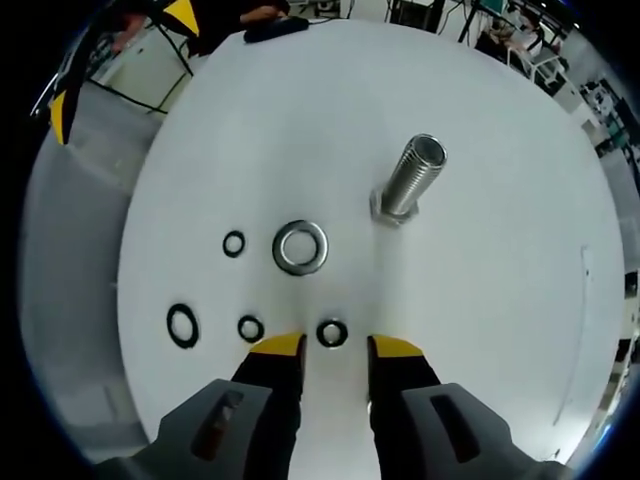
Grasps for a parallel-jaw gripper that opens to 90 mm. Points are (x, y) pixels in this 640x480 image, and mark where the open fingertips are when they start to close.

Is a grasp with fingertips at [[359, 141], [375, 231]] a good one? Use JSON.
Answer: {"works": false, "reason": "slips"}

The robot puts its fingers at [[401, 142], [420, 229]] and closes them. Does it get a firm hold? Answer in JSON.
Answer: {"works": true}

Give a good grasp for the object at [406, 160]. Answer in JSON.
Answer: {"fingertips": [[375, 162], [437, 208]]}

